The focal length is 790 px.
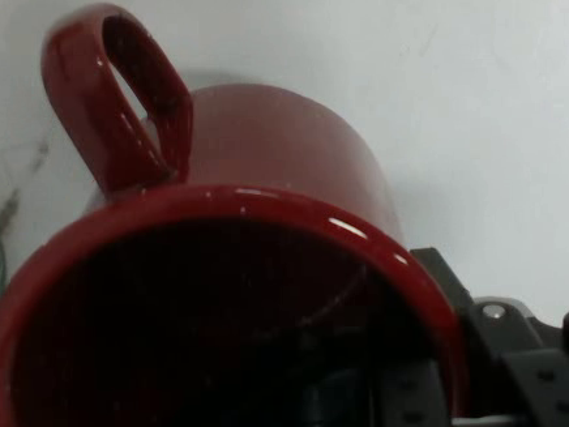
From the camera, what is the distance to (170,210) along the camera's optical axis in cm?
13.1

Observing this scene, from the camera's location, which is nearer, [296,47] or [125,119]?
[125,119]

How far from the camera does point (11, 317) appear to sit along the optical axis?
0.457 feet

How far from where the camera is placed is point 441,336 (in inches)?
5.68

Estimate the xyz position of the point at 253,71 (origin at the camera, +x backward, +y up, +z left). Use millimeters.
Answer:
(-250, 45, 10)

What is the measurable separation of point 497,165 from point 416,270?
128 mm

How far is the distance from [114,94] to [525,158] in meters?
0.16

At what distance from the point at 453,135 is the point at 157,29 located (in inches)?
3.95

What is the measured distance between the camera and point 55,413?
16.9 centimetres

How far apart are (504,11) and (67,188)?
0.15 meters

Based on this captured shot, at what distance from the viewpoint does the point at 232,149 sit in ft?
0.50

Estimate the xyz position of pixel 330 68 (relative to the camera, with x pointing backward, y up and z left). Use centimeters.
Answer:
(-25.0, 4.6, -1.5)

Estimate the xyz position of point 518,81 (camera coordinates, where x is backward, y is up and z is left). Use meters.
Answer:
(-0.251, 0.042, -0.074)

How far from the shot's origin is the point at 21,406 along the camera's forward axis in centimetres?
15.4

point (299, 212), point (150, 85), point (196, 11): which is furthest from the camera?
point (196, 11)

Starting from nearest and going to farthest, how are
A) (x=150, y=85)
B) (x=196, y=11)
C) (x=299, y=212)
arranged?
(x=299, y=212) → (x=150, y=85) → (x=196, y=11)

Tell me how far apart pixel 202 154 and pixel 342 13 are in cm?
11.5

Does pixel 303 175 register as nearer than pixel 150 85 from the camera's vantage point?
Yes

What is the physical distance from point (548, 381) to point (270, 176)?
5.6 cm

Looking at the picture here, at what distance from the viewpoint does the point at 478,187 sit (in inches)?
10.23

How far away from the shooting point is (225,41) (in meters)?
0.25

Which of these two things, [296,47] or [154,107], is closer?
[154,107]

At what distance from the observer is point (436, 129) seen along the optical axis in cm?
25.5
